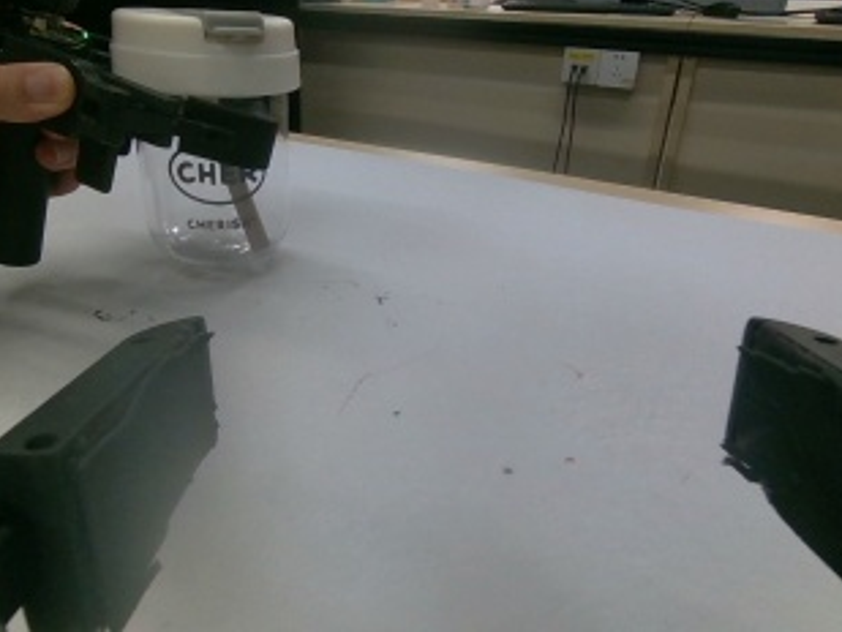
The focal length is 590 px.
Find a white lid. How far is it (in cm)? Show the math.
Location: (213, 53)
Opposite edges: (113, 53), (298, 53)
Apparent size = 298 − 113 = 185 px
Actual size ≈ 7.8 cm
Depth = focal length × actual size ÷ apparent size = 590 × 7.8 ÷ 185 = 24.9 cm
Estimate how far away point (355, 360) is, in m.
0.247
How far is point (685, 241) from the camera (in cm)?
36.2
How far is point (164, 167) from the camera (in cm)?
26.4
